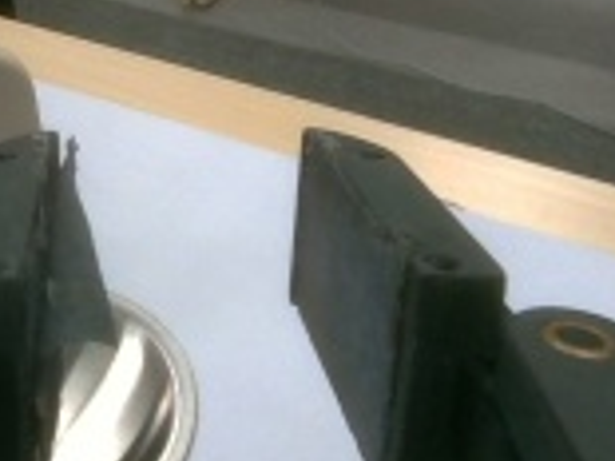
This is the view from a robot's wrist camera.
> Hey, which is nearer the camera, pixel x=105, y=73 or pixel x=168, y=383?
Pixel x=168, y=383
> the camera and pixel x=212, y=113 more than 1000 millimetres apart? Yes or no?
No
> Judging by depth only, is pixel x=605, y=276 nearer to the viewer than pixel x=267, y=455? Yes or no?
No
